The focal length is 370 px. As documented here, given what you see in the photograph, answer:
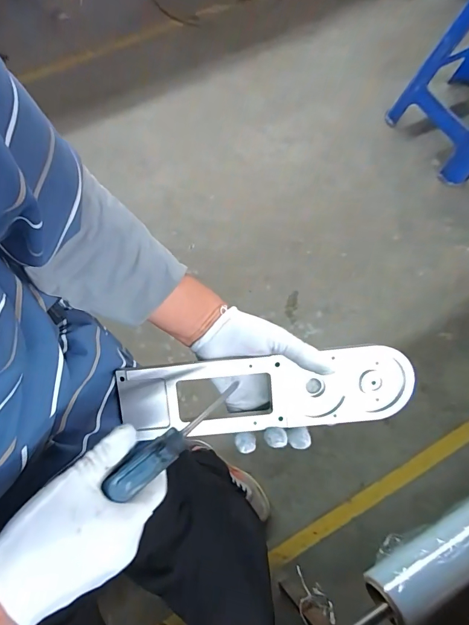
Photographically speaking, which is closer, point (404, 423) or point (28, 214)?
point (28, 214)

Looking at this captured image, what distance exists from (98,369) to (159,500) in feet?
0.520

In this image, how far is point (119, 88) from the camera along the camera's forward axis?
1335mm

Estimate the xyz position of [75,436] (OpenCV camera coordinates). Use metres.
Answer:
(-0.159, 0.125, 0.337)

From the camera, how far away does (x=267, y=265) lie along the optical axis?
1.151m

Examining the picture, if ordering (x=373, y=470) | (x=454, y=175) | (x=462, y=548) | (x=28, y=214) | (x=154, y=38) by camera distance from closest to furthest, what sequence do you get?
(x=28, y=214), (x=462, y=548), (x=373, y=470), (x=454, y=175), (x=154, y=38)

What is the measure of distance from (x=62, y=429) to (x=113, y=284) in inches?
5.81

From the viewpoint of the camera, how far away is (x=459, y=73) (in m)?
1.349

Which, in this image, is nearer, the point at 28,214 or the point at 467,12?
the point at 28,214

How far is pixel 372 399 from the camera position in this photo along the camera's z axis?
41.2cm

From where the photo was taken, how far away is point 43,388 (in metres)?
0.295

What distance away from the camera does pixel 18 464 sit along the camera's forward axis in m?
0.274

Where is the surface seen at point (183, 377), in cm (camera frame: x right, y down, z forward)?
(-5.8, 7.3, 38.7)

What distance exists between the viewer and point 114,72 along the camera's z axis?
1.378 m

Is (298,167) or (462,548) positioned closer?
(462,548)

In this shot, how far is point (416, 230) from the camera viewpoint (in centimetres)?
120.3

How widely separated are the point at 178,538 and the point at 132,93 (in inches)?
55.24

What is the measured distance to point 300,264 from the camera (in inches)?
45.42

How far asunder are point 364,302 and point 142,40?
1205 mm

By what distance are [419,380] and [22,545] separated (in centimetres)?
102.1

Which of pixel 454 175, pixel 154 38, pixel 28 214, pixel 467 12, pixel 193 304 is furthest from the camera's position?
pixel 154 38

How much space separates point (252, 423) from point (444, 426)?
77.6 centimetres

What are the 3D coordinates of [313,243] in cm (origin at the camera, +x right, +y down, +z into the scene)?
(21.4, -18.6, 117.9)
